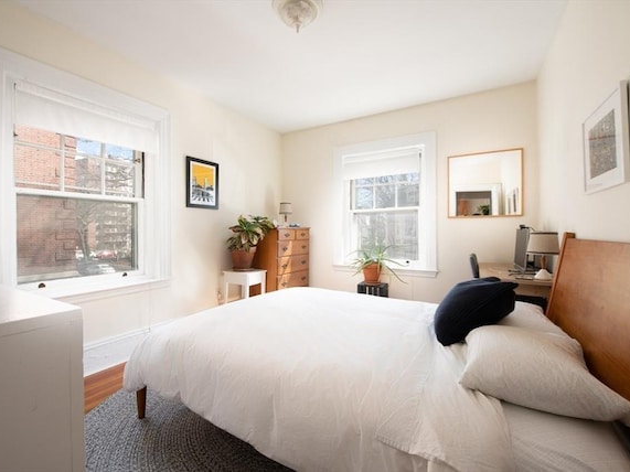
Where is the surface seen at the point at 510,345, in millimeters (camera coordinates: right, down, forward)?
(690, 390, 1085)

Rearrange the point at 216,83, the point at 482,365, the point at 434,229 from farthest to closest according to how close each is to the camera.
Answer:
the point at 434,229 → the point at 216,83 → the point at 482,365

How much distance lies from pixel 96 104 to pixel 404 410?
9.87 ft

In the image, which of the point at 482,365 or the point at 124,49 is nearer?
the point at 482,365

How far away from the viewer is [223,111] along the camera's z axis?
3583 millimetres

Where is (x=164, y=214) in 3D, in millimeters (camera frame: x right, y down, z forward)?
(-1515, -217, 2912)

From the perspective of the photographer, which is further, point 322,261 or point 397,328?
point 322,261

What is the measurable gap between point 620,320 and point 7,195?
132 inches

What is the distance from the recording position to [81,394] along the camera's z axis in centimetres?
93

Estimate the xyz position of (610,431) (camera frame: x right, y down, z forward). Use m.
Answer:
(0.88, 0.59, 0.93)

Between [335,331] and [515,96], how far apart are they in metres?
3.19

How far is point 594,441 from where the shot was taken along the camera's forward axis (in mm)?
859

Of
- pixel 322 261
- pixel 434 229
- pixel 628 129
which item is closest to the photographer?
pixel 628 129

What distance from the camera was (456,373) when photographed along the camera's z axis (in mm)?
1138

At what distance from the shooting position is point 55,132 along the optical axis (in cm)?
219

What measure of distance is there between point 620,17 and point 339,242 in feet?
10.4

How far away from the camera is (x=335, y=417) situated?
1015 mm

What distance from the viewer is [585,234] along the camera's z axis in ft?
5.90

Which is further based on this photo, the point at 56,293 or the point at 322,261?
the point at 322,261

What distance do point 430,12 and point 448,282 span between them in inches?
104

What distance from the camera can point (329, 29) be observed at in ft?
7.40

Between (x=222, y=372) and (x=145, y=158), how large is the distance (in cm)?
241

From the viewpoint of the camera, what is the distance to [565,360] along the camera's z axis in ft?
3.28
